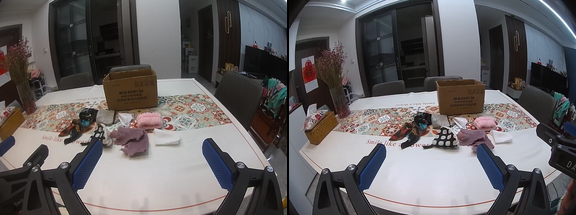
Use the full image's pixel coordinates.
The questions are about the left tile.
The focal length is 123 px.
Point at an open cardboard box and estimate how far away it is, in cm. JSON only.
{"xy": [130, 91], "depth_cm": 51.4}
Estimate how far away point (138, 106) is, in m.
0.56
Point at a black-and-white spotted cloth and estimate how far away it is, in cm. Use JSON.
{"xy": [100, 135], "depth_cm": 36.1}
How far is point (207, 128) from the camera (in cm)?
41.2
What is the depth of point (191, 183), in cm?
24.2
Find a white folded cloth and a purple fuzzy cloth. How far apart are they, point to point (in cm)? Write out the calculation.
White folded cloth: pixel (166, 137), depth ≈ 37.5 cm
Purple fuzzy cloth: pixel (132, 139), depth ≈ 36.4 cm
Gap across the image ≈ 10.6 cm
Depth gap = 37.5 − 36.4 = 1.1 cm
Distance = √(gap across the image² + depth gap²) = √(10.6² + 1.1²) = 10.7 cm
